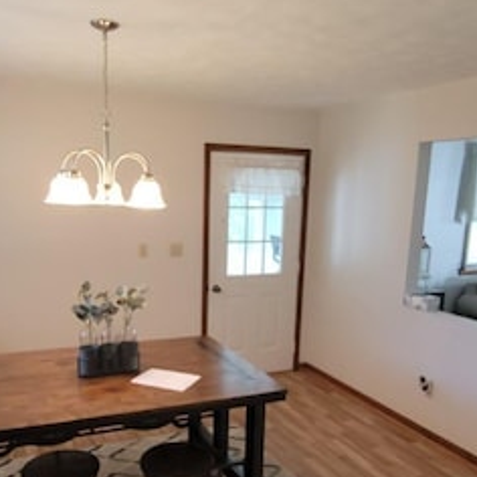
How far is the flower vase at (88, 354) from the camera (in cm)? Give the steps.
Edges: (88, 325), (88, 377)
True size ≈ 25.3 cm
Apparent size = 377 - 325 = 52 px
Focal length ≈ 530 px
Depth = focal length * true size / apparent size = 530 * 25.3 / 52 = 257.9 cm
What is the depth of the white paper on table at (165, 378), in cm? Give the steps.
Edges: (130, 380), (201, 377)
True size ≈ 33.7 cm
Apparent size = sqrt((201 - 130)^2 + (380 - 377)^2) = 71 px
Depth = focal length * true size / apparent size = 530 * 33.7 / 71 = 251.6 cm
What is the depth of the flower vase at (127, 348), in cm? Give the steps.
Edges: (128, 316), (133, 373)
True size ≈ 28.3 cm
Apparent size = sqrt((133 - 128)^2 + (373 - 316)^2) = 57 px
Depth = focal length * true size / apparent size = 530 * 28.3 / 57 = 263.1 cm
